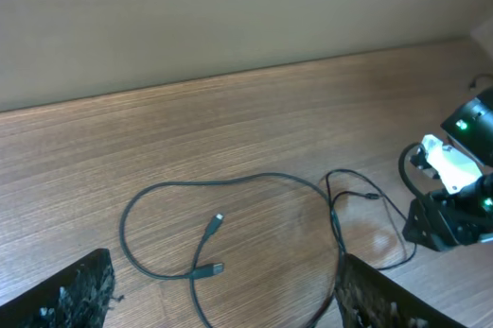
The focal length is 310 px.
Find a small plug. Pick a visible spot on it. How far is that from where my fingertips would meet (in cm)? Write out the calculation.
Where the fingertips would meet: at (225, 267), depth ≈ 9.5 cm
Small plug: at (207, 270), depth ≈ 38.1 cm
Forward = object depth − fingertip depth = 38.1 − 9.5 = 28.6 cm
Right of the fingertips ≈ -2.5 cm
Down from the fingertips ≈ 10.5 cm
Straight-line distance = √(forward² + right² + down²) = √(28.6² + (-2.5)² + 10.5²) = 30.6 cm
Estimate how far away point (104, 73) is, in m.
0.438
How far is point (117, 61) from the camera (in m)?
0.428
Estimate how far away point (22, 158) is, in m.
0.392
